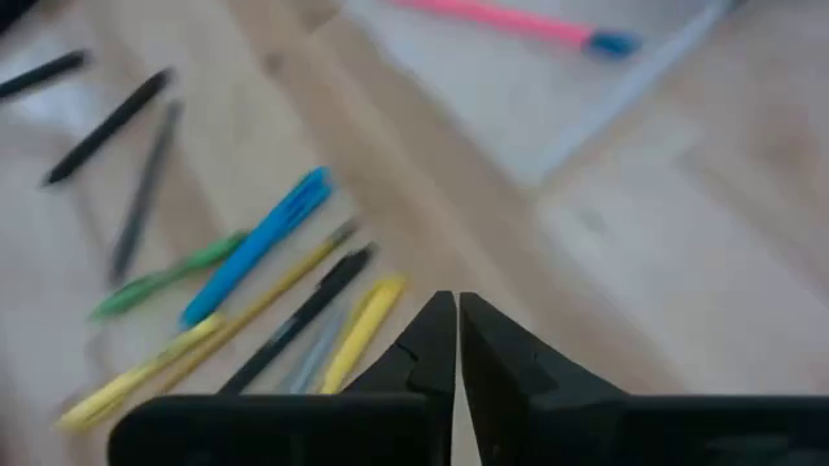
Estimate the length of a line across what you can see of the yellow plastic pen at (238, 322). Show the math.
Actual span: about 17.3 cm
Opposite edges: (158, 392), (355, 222)
Apparent span = sqrt((355 - 158)^2 + (392 - 222)^2) = 260 px
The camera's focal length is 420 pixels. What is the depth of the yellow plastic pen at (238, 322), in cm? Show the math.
Depth = focal length * actual span / apparent span = 420 * 17.3 / 260 = 27.9 cm
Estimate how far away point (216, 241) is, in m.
0.292
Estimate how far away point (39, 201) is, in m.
0.361
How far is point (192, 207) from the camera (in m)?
0.307
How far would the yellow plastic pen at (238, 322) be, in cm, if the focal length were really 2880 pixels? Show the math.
Depth = focal length * actual span / apparent span = 2880 * 17.3 / 260 = 191.6 cm
